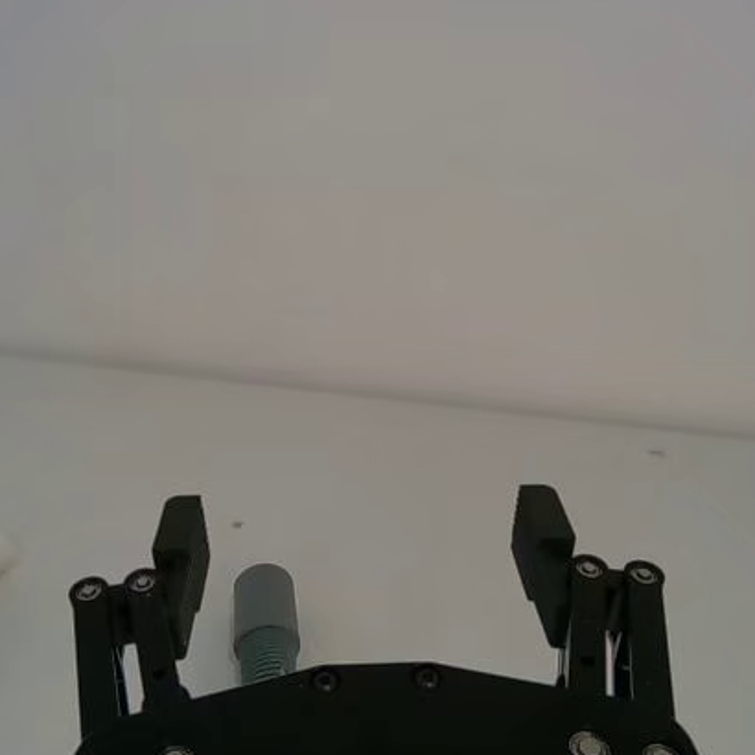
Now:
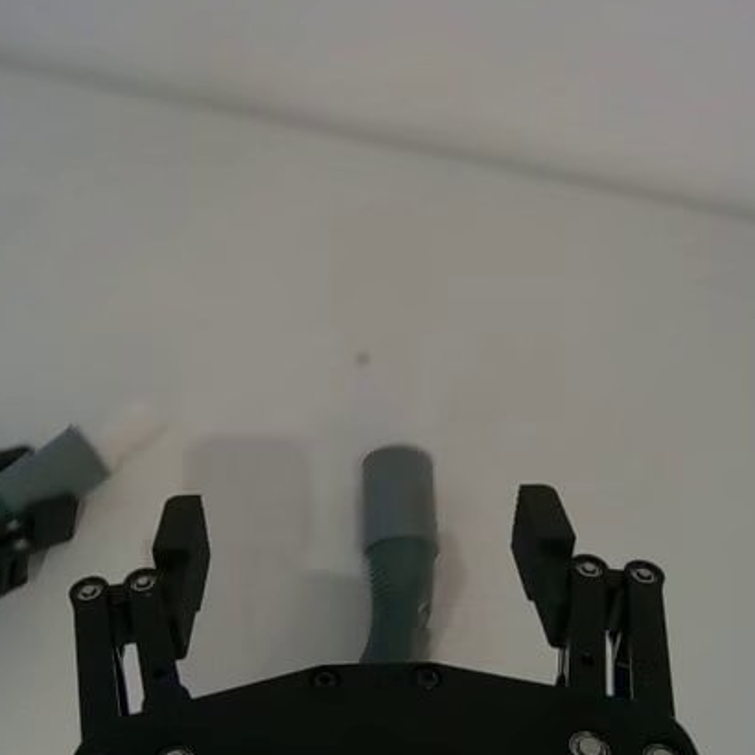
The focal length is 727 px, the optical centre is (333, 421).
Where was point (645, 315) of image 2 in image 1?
[476, 435]
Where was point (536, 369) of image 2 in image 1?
[392, 475]
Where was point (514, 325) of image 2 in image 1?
[373, 447]
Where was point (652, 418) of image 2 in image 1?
[487, 503]
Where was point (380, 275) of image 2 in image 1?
[262, 420]
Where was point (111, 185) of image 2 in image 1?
[35, 369]
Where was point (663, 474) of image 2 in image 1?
[499, 540]
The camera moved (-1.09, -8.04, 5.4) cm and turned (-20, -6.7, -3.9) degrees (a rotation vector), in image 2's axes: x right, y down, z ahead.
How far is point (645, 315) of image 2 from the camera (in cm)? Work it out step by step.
Same point in image 1: (476, 435)
Lens distortion: small
Corrected for the turn = (476, 435) rotated by (20, 6.7, 3.9) degrees = (586, 182)
Shift in y = 182 - 315 = -133 px
Pixels from centre = 182 - 421 = -239 px
Depth = (focal length × move down - pixels from centre × move ahead) / shift = (727 × (-8.04) - (-239) × 5.4) / (-133) = (-5845.08 - (-1290.6)) / (-133) = -4554.48 / (-133) = 34.2 cm
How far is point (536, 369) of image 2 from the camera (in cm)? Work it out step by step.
Same point in image 1: (392, 475)
Lens distortion: small
Corrected for the turn = (392, 475) rotated by (20, 6.7, 3.9) degrees = (488, 222)
Shift in y = 222 - 369 = -147 px
Pixels from centre = 222 - 421 = -199 px
Depth = (focal length × move down - pixels from centre × move ahead) / shift = (727 × (-8.04) - (-199) × 5.4) / (-147) = (-5845.08 - (-1074.6)) / (-147) = -4770.48 / (-147) = 32.5 cm
